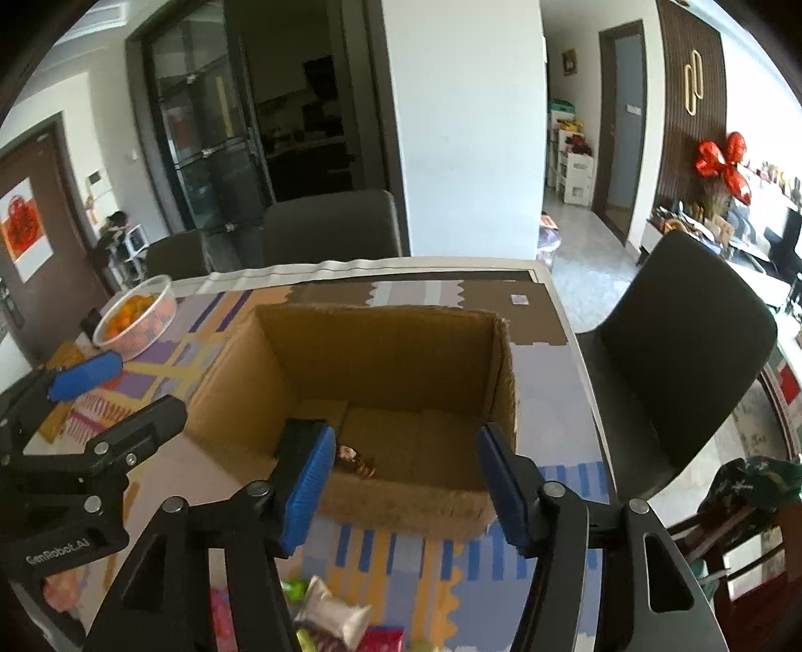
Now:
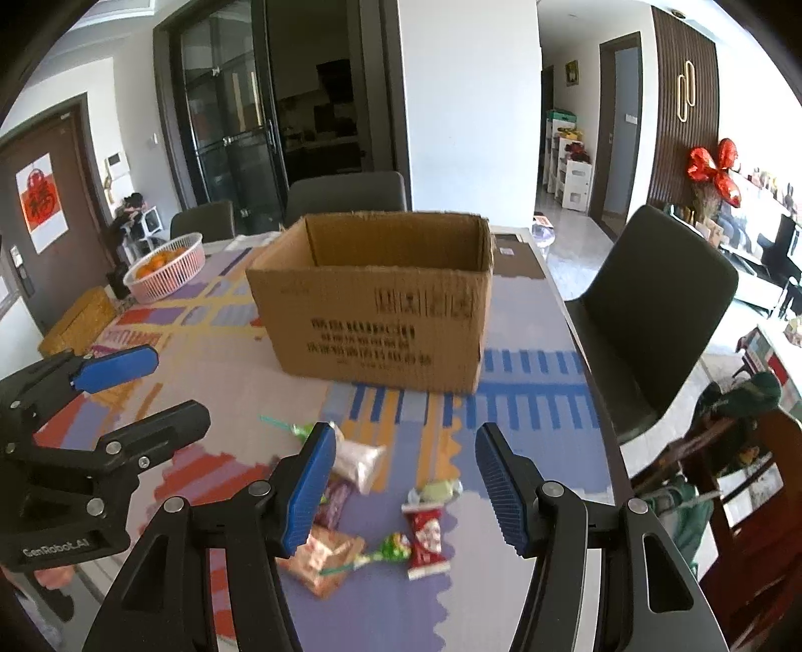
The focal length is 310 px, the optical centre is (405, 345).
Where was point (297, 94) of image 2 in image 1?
[283, 94]
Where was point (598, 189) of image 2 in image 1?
[601, 182]
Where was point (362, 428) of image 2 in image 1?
[349, 578]
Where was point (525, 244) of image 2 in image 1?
[540, 286]
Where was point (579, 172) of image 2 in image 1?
[580, 166]
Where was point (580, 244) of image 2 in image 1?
[584, 242]
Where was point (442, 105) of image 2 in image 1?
[436, 103]
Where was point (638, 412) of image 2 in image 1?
[655, 469]
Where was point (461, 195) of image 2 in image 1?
[461, 203]
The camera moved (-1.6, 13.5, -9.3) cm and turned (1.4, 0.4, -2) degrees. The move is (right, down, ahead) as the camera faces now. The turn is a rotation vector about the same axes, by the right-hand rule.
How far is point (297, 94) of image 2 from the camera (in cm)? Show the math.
In image 1: (283, 94)
Lens distortion: too large to triangulate
Estimated depth ≈ 259.5 cm
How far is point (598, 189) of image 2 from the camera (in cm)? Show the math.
In image 1: (601, 182)
Lens distortion: too large to triangulate
Estimated depth ≈ 265.5 cm
